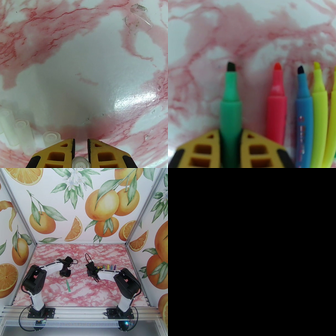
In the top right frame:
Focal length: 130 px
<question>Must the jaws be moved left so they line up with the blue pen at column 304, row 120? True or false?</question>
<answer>false</answer>
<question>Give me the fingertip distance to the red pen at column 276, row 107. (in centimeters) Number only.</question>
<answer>3.8</answer>
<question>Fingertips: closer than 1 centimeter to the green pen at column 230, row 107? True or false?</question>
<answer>false</answer>
